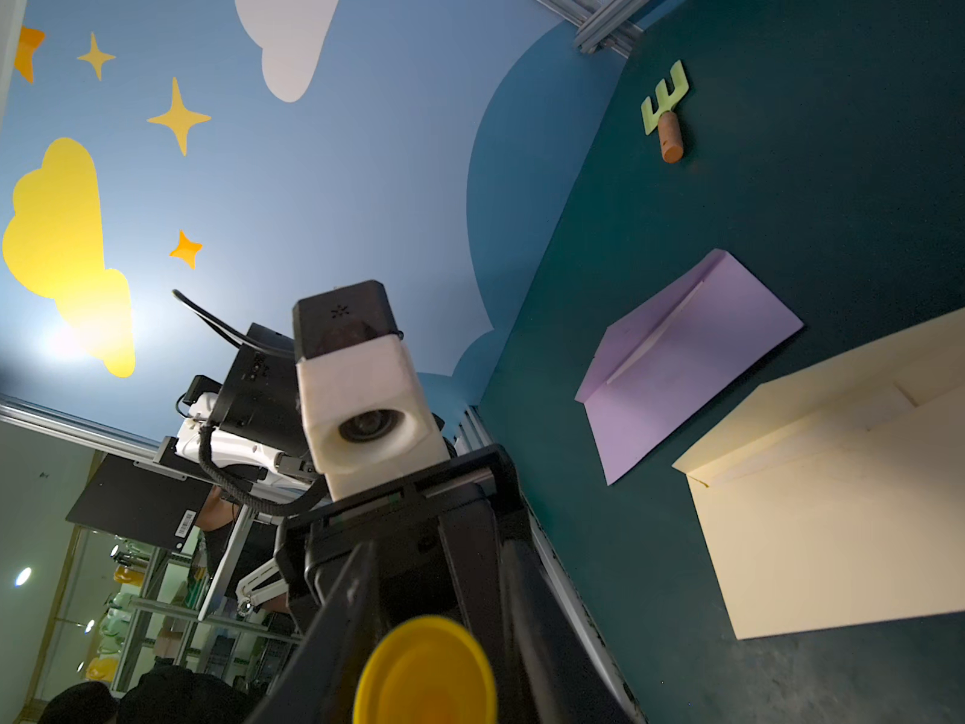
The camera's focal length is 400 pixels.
Euclidean distance to the yellow cap located at (425, 682) from fingertips ... 2.2cm
required lateral move for the cream envelope located at (847, 478) ... right
tool tip to the purple envelope located at (678, 348) ... 39.0cm
the cream envelope located at (847, 478) distance along gripper axis ... 12.5cm
